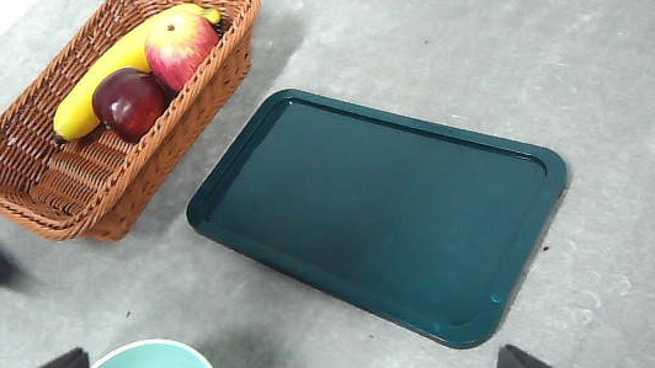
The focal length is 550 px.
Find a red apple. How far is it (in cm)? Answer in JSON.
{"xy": [179, 48], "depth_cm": 49.0}
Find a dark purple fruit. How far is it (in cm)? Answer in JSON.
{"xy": [129, 101], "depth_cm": 48.7}
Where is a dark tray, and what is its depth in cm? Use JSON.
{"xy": [382, 214], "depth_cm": 41.4}
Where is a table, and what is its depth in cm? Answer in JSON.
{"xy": [505, 37], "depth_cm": 47.2}
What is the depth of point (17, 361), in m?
0.451
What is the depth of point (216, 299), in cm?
42.5
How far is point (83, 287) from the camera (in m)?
0.471
